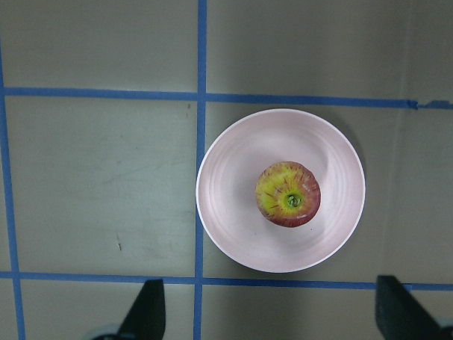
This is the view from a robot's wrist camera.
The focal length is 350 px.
Operator: Compared with the jaws, is the apple @ (287, 190) on the left or the right?
Robot: Right
Operator: How far does the plate @ (267, 137) sit from the gripper fingertips in centimetres? Spell it out.
Robot: Twenty-seven centimetres
Operator: How far forward along the tool axis does the apple @ (287, 190) sit relative to the gripper's fingertips in centimetres? Spell it out.
Robot: Twenty centimetres
